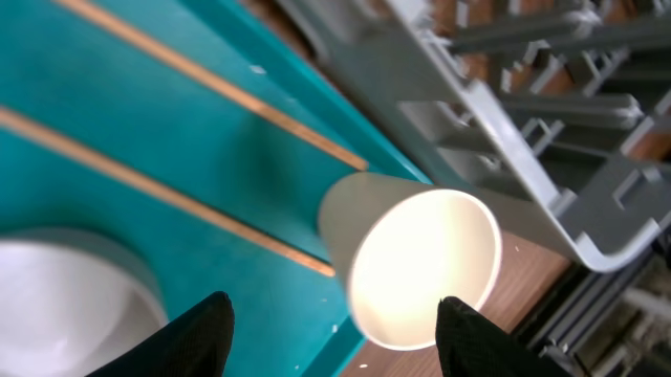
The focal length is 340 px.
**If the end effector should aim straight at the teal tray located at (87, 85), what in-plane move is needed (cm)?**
left: 11.8, up: 4.6

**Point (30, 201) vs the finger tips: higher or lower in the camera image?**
higher

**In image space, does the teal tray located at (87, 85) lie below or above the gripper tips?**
above

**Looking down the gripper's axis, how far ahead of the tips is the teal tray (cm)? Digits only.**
9.5

